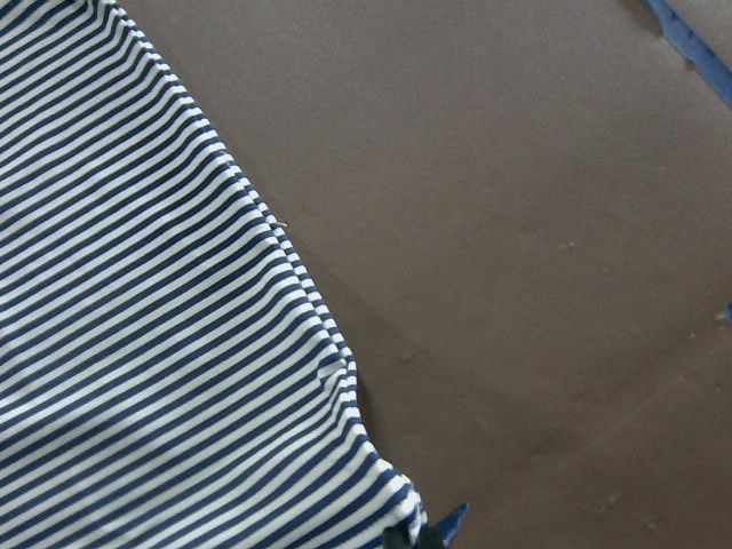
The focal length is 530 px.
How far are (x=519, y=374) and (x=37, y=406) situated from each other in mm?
186

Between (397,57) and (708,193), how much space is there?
5.29 inches

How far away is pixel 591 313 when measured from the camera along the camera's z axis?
7.88 inches

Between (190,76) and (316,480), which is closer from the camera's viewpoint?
(316,480)

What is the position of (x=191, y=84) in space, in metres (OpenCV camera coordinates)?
(-0.076, -0.082, 0.229)

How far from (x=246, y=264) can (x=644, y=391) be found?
0.158m

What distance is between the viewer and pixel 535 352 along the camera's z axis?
200mm

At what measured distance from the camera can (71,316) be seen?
0.214 metres

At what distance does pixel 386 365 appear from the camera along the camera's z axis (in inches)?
8.01

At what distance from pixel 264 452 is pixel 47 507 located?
8.5cm

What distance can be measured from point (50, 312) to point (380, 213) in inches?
5.51

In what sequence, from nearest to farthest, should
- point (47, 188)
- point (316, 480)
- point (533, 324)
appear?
1. point (316, 480)
2. point (533, 324)
3. point (47, 188)

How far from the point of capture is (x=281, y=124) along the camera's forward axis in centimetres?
22.2

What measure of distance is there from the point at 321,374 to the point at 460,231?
77 millimetres

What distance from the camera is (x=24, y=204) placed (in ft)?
0.736

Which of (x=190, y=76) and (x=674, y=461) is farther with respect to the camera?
(x=190, y=76)

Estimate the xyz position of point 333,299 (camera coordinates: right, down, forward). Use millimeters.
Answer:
(-13, 10, 209)

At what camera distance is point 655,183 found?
205 millimetres

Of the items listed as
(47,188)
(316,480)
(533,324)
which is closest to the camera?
(316,480)

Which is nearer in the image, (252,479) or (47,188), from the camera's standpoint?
(252,479)

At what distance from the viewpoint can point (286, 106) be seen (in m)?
0.223

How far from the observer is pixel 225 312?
208 mm

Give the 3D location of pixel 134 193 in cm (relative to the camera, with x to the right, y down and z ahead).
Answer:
(-9.8, -3.3, 22.1)
